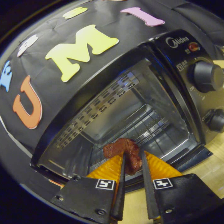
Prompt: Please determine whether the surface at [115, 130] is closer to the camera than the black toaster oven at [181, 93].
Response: no

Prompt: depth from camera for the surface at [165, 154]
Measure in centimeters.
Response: 13.2 cm

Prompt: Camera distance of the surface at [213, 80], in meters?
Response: 0.046 m

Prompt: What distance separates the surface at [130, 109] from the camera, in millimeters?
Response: 328 mm

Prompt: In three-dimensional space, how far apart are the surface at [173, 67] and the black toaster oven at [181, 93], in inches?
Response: 1.2 in

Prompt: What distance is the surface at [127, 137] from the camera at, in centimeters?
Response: 24.6 cm

